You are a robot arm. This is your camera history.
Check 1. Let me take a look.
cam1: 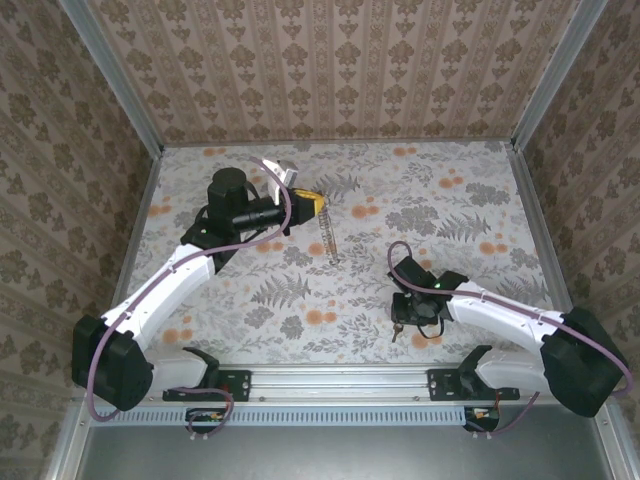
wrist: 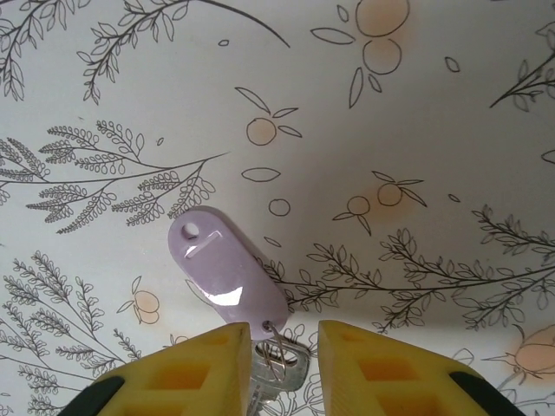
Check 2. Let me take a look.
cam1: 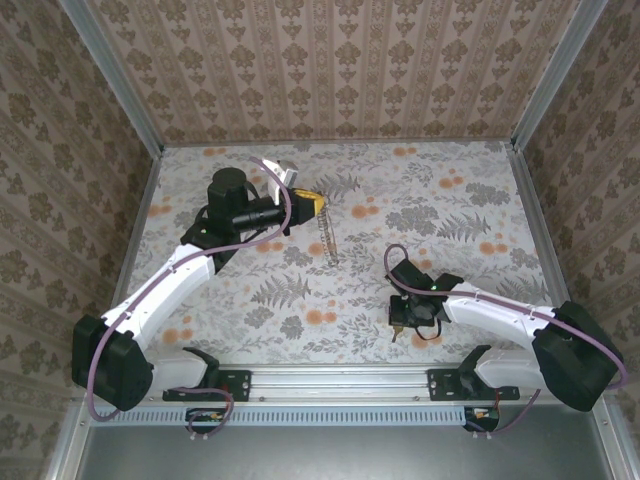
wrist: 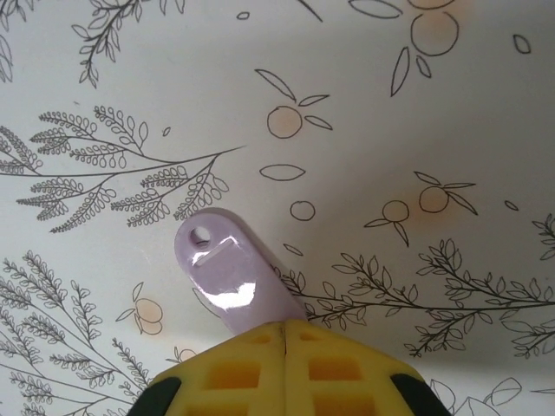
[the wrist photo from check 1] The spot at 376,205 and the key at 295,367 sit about 63 millimeters from each other.
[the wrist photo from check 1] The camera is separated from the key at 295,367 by 116 millimeters.
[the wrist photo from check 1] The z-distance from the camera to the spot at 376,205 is 96 millimeters.
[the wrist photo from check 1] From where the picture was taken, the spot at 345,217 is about 99 millimeters away.
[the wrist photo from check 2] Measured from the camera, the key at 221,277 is 97 millimeters away.
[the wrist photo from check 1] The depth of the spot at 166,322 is 121 millimeters.
